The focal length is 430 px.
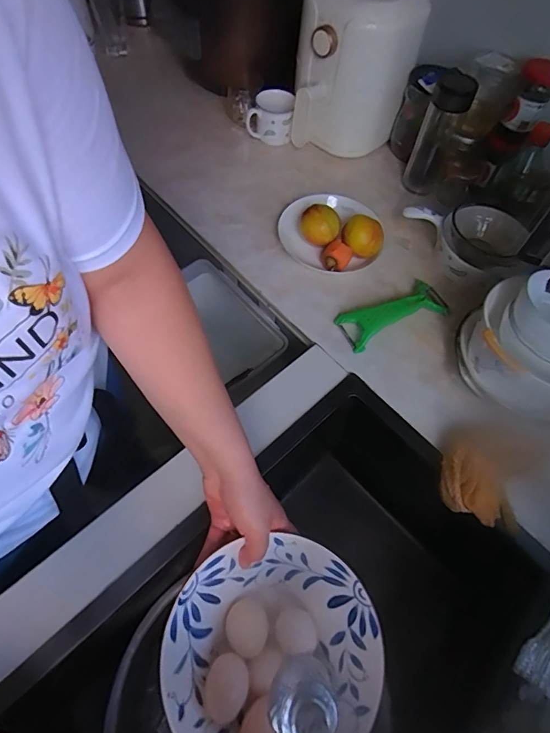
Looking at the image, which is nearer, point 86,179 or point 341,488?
point 86,179

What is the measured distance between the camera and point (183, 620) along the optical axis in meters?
0.426

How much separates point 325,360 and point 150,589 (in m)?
0.382

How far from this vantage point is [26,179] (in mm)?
223

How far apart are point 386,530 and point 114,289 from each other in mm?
579

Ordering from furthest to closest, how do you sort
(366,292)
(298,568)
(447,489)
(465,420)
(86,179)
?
(366,292) > (465,420) > (447,489) > (298,568) > (86,179)

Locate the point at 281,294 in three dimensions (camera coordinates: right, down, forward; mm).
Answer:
(10, -116, 675)

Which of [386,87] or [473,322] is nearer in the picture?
[473,322]

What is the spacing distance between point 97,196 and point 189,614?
0.382 meters

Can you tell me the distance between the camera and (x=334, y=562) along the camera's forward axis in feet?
1.448

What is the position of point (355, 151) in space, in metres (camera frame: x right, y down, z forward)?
(0.156, -0.418, 0.806)

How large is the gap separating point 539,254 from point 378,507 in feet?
1.505

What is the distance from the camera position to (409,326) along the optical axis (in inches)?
25.47

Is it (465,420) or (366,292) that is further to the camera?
(366,292)

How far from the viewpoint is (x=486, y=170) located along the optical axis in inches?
29.41

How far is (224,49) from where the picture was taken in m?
0.787

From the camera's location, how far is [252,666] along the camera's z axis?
17.23 inches

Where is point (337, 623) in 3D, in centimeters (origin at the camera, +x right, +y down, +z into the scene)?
(6.4, 26.0, 45.5)

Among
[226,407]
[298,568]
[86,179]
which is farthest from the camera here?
[298,568]

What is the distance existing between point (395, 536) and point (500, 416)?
0.264 meters

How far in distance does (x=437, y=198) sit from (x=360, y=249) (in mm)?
241

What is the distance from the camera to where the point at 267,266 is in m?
0.700

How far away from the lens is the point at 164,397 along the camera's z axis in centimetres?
39.6
